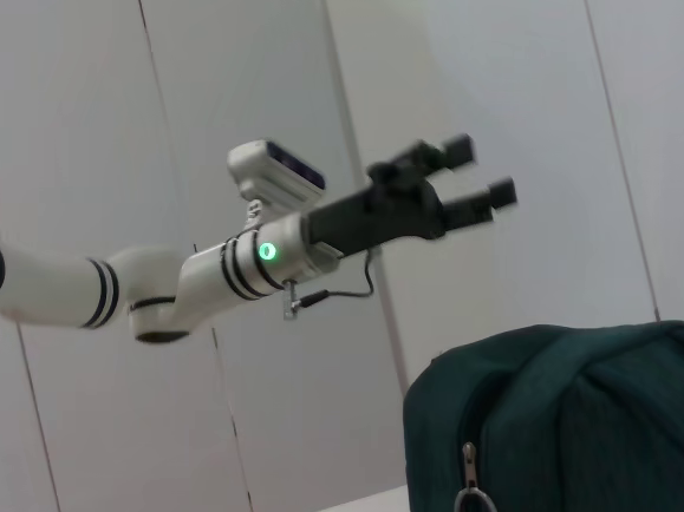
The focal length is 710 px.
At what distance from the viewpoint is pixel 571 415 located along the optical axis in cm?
37.1

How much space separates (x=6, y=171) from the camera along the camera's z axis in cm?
147.9

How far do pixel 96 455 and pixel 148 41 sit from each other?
876 millimetres

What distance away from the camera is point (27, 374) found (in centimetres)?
148.8

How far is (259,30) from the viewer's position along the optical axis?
1.545m

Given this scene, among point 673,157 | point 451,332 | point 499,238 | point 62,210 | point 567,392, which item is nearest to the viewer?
point 567,392

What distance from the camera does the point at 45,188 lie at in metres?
1.488

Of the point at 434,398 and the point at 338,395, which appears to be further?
the point at 338,395

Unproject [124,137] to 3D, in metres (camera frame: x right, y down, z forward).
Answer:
(-0.454, -0.248, 1.509)

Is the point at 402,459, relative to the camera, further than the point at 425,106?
Yes

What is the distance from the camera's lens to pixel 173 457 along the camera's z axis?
1527 mm

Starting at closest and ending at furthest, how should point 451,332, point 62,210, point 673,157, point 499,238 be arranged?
point 673,157
point 499,238
point 451,332
point 62,210

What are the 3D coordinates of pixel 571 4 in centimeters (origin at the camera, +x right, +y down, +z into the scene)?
(24.2, -26.6, 76.1)

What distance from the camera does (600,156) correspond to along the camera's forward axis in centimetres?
76.5

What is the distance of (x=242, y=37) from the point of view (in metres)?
1.541

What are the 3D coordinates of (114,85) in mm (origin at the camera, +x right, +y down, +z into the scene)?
(-475, -356, 1509)

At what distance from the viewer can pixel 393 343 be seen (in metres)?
1.562

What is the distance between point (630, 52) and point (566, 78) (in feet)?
0.343

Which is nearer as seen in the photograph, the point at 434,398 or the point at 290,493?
the point at 434,398

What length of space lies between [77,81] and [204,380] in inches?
26.65

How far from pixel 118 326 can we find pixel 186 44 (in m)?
0.612

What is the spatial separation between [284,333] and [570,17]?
3.145ft

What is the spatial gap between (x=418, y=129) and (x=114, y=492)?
3.230 feet
